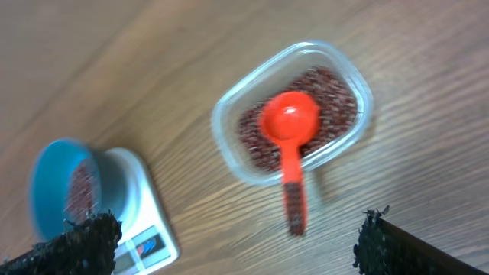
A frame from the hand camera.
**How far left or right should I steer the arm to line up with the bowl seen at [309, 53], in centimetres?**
6.9 centimetres right

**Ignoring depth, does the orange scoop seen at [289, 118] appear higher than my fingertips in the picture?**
Yes

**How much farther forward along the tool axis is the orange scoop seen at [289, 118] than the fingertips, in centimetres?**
About 18.4 centimetres

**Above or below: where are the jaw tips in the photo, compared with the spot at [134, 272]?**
Above

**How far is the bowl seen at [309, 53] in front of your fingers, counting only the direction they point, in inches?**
About 7.8 inches

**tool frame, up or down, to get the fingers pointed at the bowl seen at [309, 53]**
Up

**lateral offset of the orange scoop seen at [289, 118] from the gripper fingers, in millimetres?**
50 millimetres right

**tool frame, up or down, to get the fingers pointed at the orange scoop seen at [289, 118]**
Down

